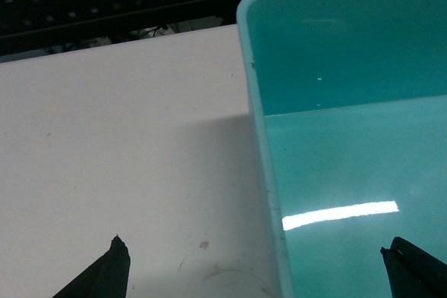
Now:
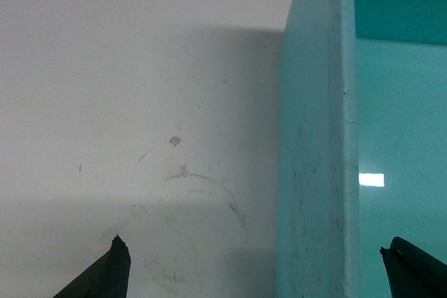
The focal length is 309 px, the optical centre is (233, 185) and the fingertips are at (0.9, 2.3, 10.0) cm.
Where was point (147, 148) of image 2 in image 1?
[183, 256]
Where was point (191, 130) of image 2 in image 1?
[215, 232]
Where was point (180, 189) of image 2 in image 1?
[217, 286]
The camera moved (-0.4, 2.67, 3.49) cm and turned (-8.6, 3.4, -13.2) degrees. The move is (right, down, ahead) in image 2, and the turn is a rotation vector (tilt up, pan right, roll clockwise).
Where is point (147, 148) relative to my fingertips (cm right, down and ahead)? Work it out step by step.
In image 1: (183, 256)
Lens distortion: small
Corrected for the turn = (183, 256) rotated by (8.6, -3.4, 13.2) degrees = (156, 194)
Disparity in y = 194 - 148 = 46 px
Pixels from centre = 194 - 185 = 9 px
Depth = (focal length * move down - pixels from centre * move ahead) / disparity = (309 * 2.67 - 9 * 3.49) / 46 = (825.03 - 31.41) / 46 = 793.62 / 46 = 17.3 cm
Right of the camera = (x - centre x) * depth / focal length = (147 - 233) * 17.3 / 309 = -4.8 cm
Down from the camera = (y - centre y) * depth / focal length = (148 - 185) * 17.3 / 309 = -2.1 cm
Offset = (right, down, depth) - fingertips = (-4.8, -2.1, 17.3) - (0.9, 2.3, 10.0) = (-5.7, -4.4, 7.3) cm
Would the fingertips close on that exact spot? no
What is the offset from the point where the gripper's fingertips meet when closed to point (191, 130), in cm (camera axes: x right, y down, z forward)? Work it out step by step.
In image 1: (215, 232)
Lens distortion: small
Corrected for the turn = (215, 232) rotated by (8.6, -3.4, 13.2) degrees = (192, 178)
Disparity in y = 178 - 130 = 48 px
Pixels from centre = 178 - 185 = -7 px
Depth = (focal length * move down - pixels from centre * move ahead) / disparity = (309 * 2.67 - (-7) * 3.49) / 48 = (825.03 - (-24.43)) / 48 = 849.46 / 48 = 17.7 cm
Right of the camera = (x - centre x) * depth / focal length = (191 - 233) * 17.7 / 309 = -2.4 cm
Down from the camera = (y - centre y) * depth / focal length = (130 - 185) * 17.7 / 309 = -3.2 cm
Offset = (right, down, depth) - fingertips = (-2.4, -3.2, 17.7) - (0.9, 2.3, 10.0) = (-3.3, -5.5, 7.7) cm
Would the fingertips close on that exact spot? no
